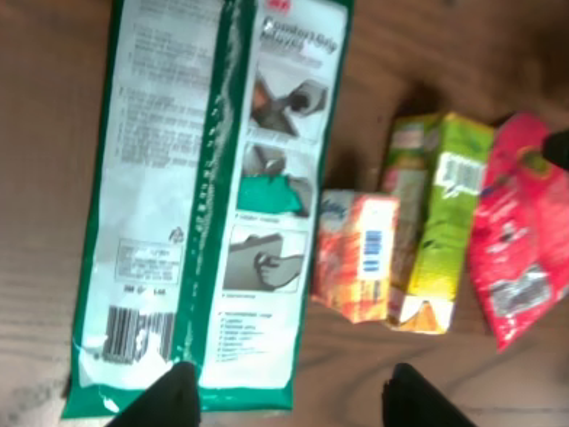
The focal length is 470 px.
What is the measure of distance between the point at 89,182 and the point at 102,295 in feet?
0.20

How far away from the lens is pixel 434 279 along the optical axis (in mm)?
282

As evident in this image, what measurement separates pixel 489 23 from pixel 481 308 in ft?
0.72

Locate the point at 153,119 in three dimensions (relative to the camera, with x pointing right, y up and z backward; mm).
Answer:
(-71, 50, -256)

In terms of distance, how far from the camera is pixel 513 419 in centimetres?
40.6

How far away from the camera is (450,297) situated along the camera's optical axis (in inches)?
11.38

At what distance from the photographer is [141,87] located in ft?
0.83

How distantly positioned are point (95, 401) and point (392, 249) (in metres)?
0.19

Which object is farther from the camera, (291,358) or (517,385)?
(517,385)

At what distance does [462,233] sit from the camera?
28.5 cm

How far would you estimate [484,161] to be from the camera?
28.8 cm

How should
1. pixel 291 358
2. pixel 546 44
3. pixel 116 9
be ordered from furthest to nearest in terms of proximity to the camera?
1. pixel 546 44
2. pixel 291 358
3. pixel 116 9

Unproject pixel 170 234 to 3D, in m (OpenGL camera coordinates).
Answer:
(-0.063, -0.012, -0.261)

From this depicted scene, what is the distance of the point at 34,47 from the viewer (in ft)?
0.79

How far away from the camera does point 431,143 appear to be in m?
0.28

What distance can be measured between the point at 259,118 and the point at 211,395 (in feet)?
0.55

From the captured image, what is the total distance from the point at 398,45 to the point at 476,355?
0.822 ft

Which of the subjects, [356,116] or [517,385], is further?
[517,385]

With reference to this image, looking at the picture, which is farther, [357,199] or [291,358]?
[291,358]

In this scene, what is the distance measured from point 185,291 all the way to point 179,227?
36 mm

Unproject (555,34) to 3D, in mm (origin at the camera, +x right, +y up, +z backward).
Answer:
(219, 145, -379)

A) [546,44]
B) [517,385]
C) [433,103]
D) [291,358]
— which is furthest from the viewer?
[517,385]

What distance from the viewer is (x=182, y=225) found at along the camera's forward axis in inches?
10.34
